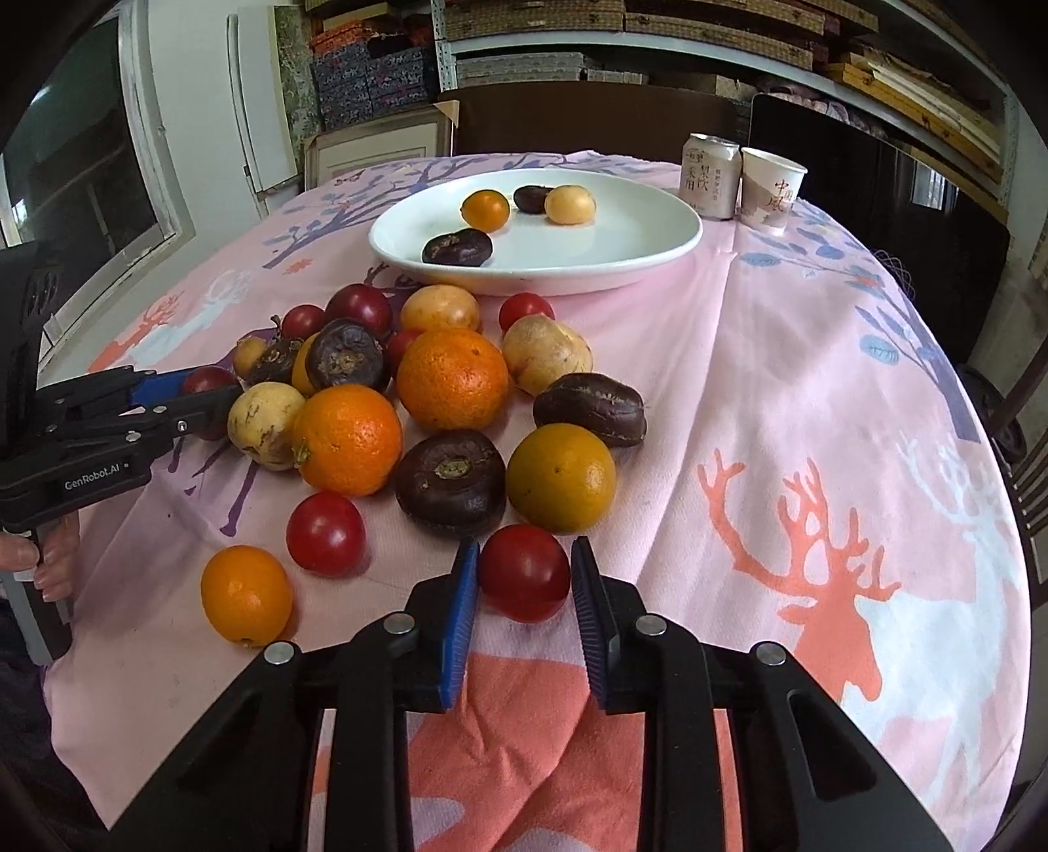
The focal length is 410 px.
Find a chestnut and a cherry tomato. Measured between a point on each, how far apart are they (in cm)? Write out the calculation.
Chestnut: at (451, 482), depth ≈ 13.9 cm
Cherry tomato: at (524, 577), depth ≈ 10.7 cm
Offset in the image plane ≈ 3.5 cm
Depth offset = 13.9 - 10.7 = 3.2 cm
Total distance = √(offset in the image plane² + depth offset²) = √(3.5² + 3.2²) = 4.7 cm
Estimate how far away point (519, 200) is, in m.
0.325
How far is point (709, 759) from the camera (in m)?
0.041
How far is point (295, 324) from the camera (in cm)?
21.0
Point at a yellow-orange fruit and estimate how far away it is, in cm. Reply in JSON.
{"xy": [560, 479], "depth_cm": 12.3}
